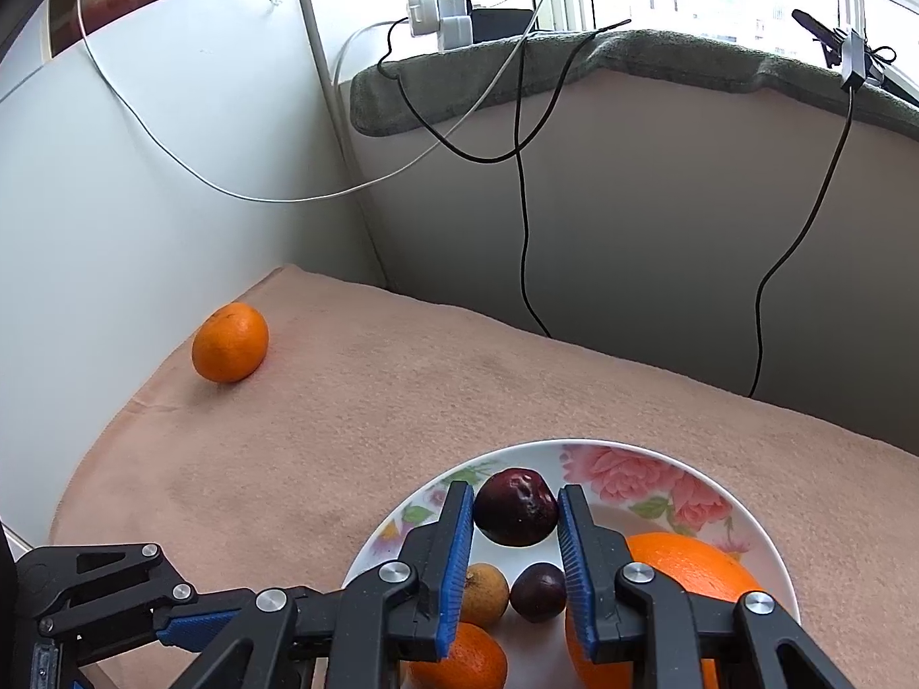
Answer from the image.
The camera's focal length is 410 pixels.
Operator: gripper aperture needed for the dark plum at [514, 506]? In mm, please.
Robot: around 24 mm
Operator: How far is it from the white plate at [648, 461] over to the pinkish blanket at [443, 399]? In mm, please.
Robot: around 130 mm
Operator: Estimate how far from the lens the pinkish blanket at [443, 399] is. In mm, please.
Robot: around 244 mm
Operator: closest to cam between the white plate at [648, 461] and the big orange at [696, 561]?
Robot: the big orange
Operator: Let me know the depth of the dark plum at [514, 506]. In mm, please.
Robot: around 109 mm
